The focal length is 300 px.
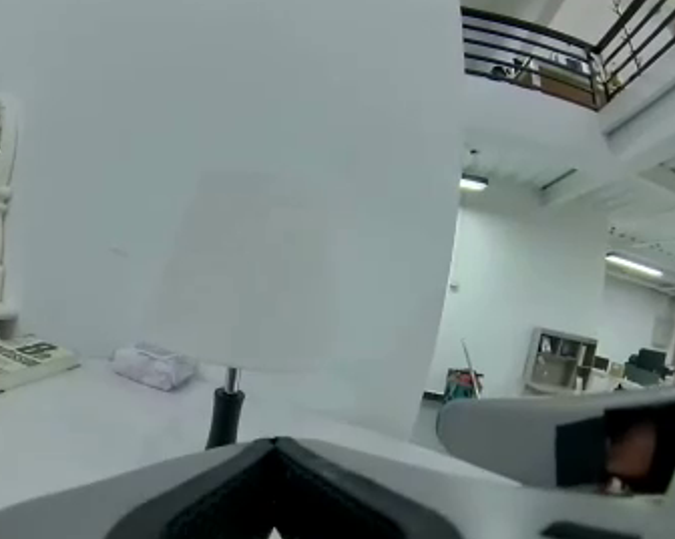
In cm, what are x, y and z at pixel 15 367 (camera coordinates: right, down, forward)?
(-56.0, 16.9, 33.2)

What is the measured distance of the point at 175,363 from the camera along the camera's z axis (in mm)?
561

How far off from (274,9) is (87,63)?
0.672 meters

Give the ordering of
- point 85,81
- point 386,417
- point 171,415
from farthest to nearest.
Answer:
1. point 85,81
2. point 386,417
3. point 171,415

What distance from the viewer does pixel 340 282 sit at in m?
0.644

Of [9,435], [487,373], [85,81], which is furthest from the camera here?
[487,373]

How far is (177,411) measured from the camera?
18.28 inches

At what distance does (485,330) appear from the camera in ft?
11.163

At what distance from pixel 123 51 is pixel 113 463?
1.131 meters

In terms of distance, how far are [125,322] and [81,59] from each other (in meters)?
0.969

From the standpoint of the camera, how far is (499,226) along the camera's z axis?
3.467m

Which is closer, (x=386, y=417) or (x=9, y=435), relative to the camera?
(x=9, y=435)

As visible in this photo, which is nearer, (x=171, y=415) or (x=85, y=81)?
(x=171, y=415)

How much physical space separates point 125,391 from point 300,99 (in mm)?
748

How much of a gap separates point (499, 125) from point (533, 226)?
1.606 metres

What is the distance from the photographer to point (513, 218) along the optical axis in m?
3.469

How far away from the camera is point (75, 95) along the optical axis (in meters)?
0.709

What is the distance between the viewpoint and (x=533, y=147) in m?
2.455

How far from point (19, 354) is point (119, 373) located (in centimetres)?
21.6

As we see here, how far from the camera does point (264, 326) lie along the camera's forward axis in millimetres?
237

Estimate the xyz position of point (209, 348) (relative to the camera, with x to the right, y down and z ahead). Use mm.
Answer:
(-98, 62, 217)

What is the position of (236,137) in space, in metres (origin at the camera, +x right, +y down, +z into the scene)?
(-0.230, -0.320, 0.672)

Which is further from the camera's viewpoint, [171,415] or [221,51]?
[221,51]
